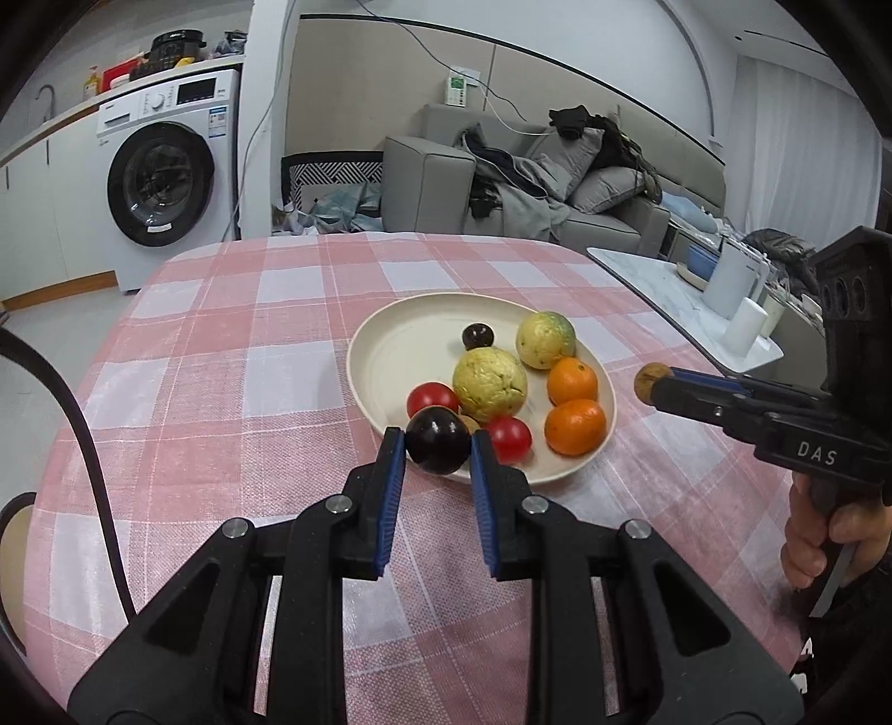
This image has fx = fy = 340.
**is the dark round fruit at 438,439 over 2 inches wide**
No.

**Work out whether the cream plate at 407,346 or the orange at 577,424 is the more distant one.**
The cream plate is the more distant one.

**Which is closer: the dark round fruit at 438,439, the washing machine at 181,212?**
The dark round fruit.

